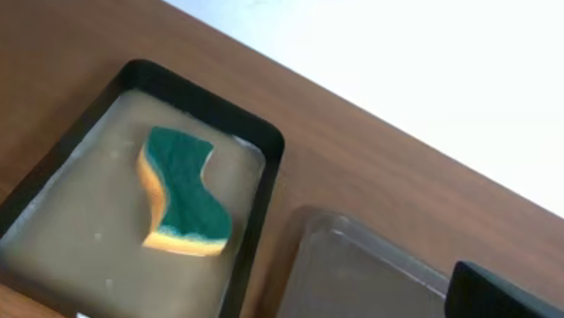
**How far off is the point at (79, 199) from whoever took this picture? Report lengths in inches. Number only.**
14.9

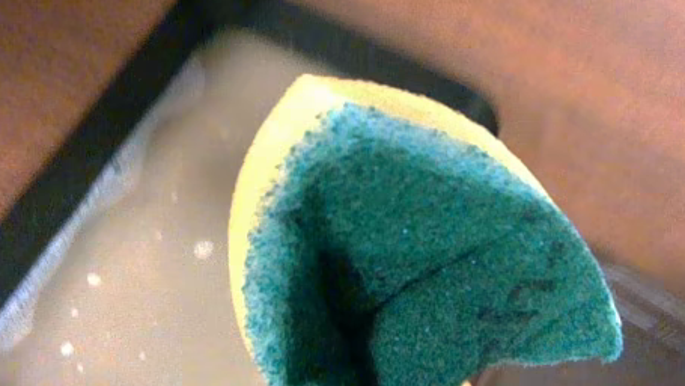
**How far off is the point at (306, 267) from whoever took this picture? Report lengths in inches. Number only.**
2.8

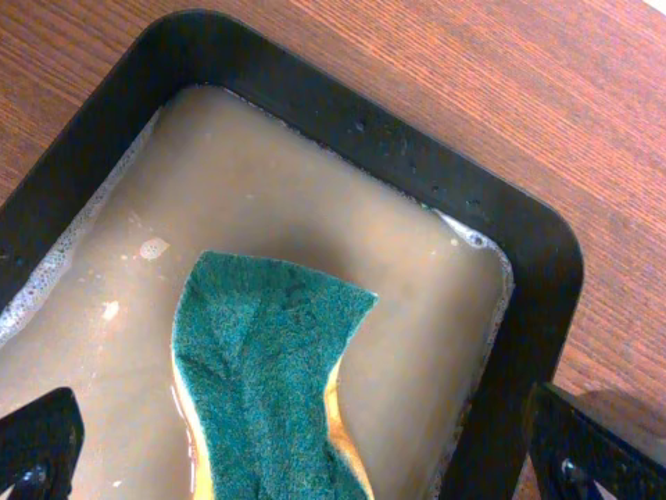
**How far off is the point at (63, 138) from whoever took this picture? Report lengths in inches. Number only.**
5.7

